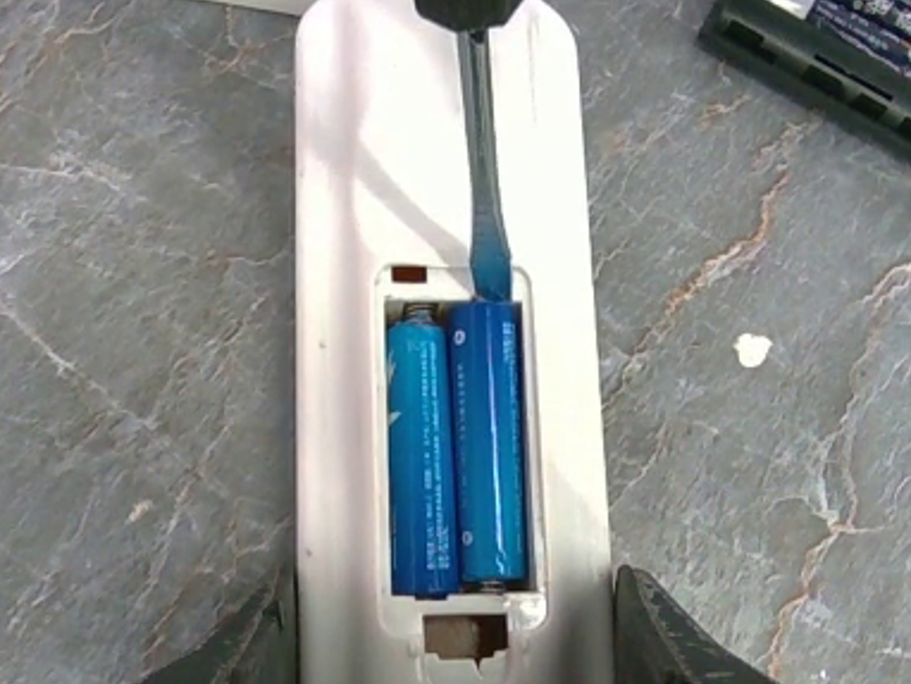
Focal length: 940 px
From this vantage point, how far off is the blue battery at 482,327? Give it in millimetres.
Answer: Approximately 146 mm.
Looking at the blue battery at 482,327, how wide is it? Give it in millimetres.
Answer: Approximately 10 mm.
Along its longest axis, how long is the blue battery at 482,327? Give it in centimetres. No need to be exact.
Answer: Approximately 4 cm.
